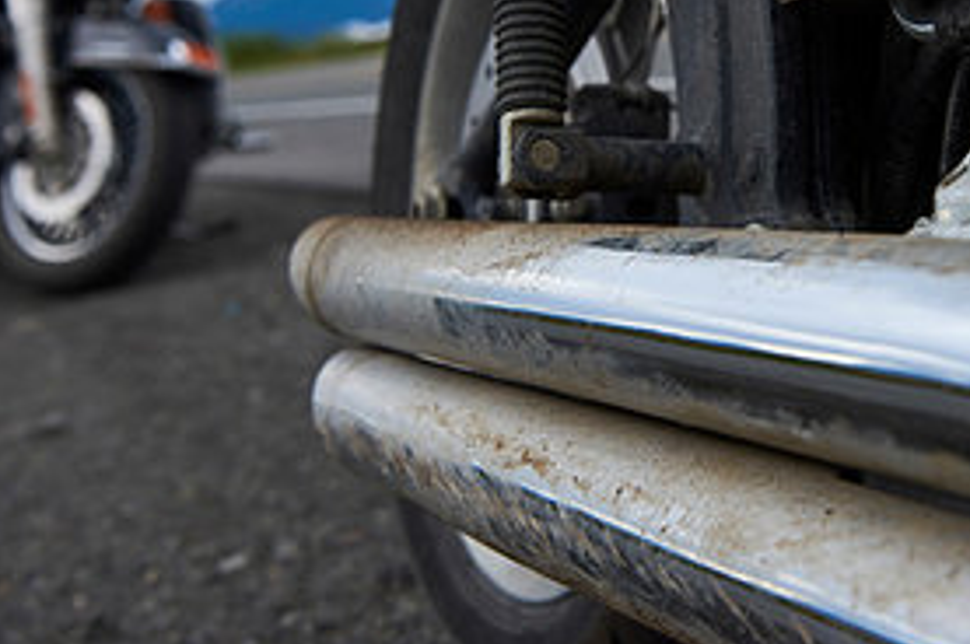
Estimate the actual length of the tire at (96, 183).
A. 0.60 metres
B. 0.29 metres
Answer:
A
